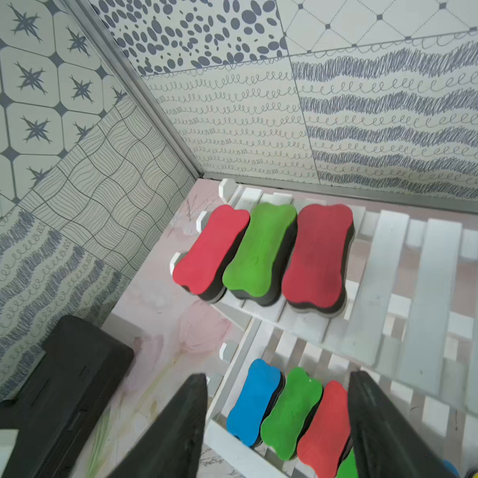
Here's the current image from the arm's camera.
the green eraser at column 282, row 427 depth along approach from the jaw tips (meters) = 0.089
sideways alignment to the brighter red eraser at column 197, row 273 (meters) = left: 0.057
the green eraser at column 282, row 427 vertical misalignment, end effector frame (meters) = down: 0.181
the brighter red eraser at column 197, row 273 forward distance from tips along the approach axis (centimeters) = 9.9
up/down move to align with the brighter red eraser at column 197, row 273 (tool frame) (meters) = down: 0.023
